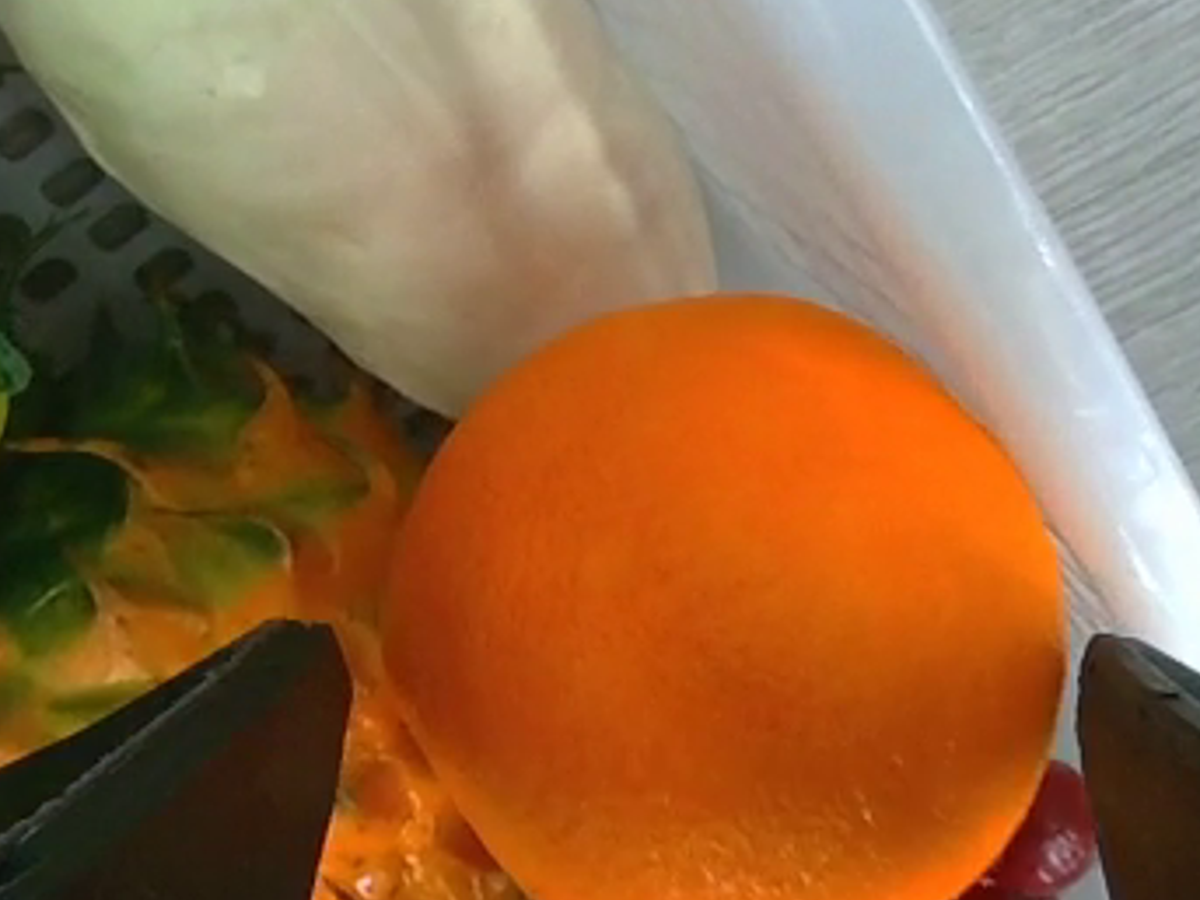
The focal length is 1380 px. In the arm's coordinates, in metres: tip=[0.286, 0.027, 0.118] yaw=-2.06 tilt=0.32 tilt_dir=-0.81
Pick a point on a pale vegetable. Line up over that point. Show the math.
Pale vegetable: at (299, 8)
Where the gripper would land: (707, 655)
Gap right in the image ≈ -0.035 m
Gap up in the image ≈ 0.065 m
Image right, in the arm's axes = (cos(yaw), sin(yaw)) = (cos(-2.06), sin(-2.06)) = (-0.470, -0.883)
Image up, in the arm's axes = (-sin(yaw), cos(yaw)) = (0.883, -0.470)
Move = gap right × image right + gap up × image up = -0.035 × (-0.470, -0.883) + 0.065 × (0.883, -0.470) = (0.074, 0.000) m
Target = tip + move = (0.286, 0.027) + (0.074, 0.000) = (0.360, 0.027) m
Length of the move = √(0.074² + 0.000²) = 0.074 m
Lined up before the move (within 0.02 m)? 0.074 ≥ 0.02, so no
